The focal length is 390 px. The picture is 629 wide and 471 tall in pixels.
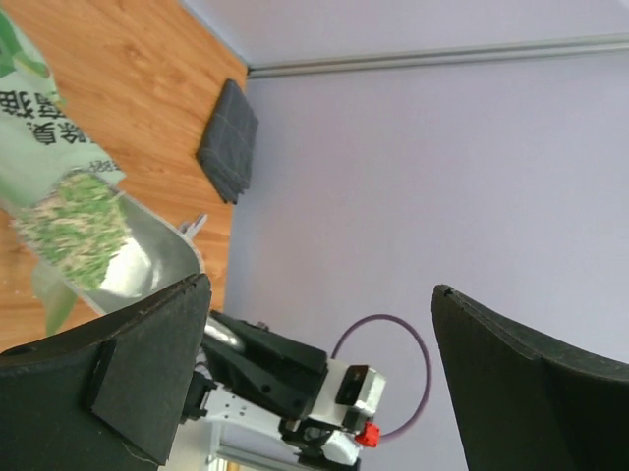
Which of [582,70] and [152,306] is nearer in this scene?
[152,306]

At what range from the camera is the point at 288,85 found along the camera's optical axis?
1.036m

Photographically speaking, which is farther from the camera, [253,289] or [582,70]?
[253,289]

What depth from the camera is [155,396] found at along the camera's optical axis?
104 millimetres

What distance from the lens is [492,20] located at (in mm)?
763

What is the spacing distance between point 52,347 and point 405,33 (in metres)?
0.931

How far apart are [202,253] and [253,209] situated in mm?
206

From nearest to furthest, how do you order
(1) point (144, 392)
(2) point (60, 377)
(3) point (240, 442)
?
(2) point (60, 377) < (1) point (144, 392) < (3) point (240, 442)

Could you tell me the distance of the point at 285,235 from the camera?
39.53 inches

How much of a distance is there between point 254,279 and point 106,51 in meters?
0.602

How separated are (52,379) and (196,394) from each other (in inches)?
26.48

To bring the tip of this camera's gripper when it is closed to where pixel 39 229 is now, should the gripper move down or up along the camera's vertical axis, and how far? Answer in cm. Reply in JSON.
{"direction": "up", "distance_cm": 2.4}

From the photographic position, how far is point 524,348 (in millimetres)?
84

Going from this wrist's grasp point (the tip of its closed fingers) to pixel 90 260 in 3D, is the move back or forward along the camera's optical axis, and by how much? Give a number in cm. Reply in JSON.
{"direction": "forward", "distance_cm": 9.2}

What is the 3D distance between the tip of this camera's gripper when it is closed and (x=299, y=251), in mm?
842

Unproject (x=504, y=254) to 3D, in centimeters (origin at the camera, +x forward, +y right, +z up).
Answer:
(83.2, 40.1, -3.4)

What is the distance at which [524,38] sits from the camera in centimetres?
81.0

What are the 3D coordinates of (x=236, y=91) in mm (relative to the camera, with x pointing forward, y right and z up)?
(934, -206, 360)

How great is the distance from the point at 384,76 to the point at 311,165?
286 millimetres

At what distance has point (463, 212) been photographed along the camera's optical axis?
0.867 m

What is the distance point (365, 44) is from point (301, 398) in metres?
0.816

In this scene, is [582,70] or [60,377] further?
[582,70]

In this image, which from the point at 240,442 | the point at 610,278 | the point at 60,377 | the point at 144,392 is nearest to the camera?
the point at 60,377

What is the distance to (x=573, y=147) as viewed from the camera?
80.0 cm

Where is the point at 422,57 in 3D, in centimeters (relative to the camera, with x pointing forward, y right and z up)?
(90.0, 24.0, 43.0)

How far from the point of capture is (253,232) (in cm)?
103.1

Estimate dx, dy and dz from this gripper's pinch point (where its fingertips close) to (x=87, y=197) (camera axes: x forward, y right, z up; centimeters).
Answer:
(8.1, -14.0, 4.4)
